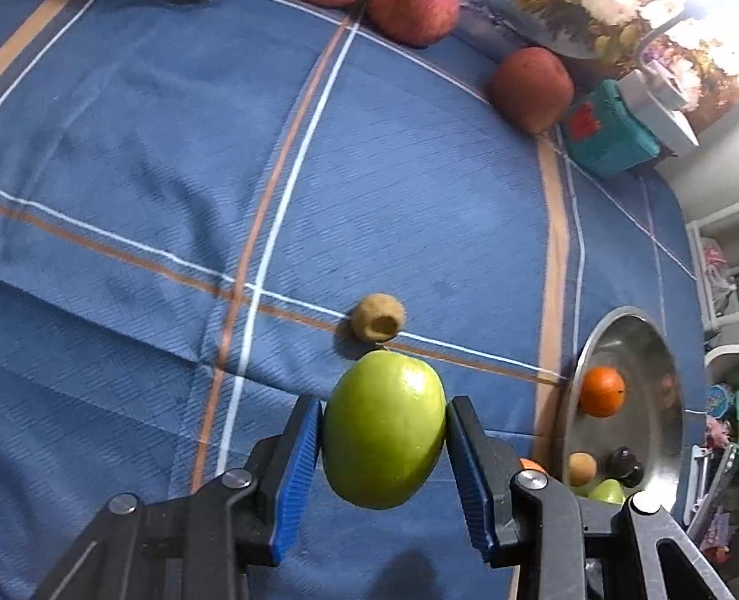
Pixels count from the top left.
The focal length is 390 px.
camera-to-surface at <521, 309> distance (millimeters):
250
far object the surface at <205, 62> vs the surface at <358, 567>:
surface at <205, 62>
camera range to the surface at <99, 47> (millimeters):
162
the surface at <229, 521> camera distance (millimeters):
63
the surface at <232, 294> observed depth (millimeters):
173
